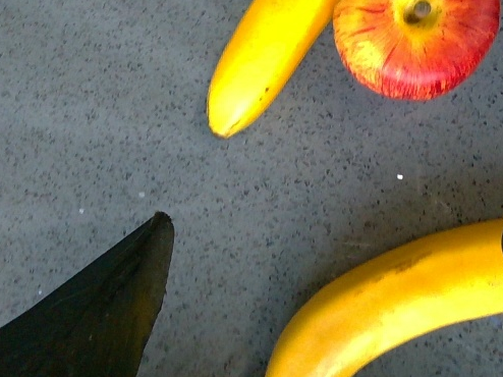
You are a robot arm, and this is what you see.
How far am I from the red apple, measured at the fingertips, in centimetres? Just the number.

10.7

